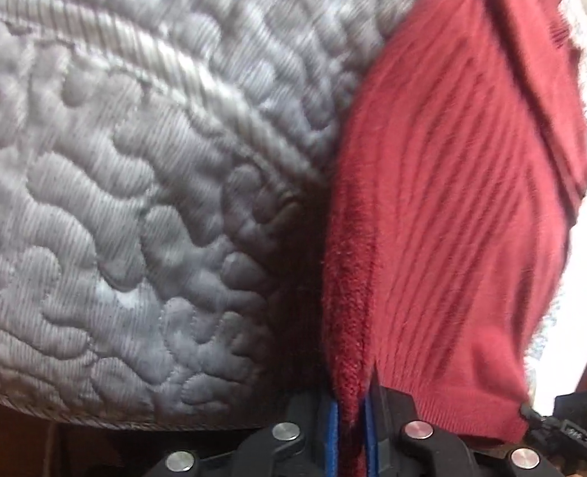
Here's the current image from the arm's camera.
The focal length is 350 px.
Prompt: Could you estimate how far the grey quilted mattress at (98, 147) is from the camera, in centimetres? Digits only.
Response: 10.9

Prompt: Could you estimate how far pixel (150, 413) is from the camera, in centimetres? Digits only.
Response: 13.3

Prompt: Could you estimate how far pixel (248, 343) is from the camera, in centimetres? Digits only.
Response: 15.8

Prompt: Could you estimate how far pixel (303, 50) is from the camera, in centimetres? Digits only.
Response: 12.9

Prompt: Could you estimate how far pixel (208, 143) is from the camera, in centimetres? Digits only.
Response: 12.4

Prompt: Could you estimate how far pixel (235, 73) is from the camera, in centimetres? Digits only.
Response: 12.2

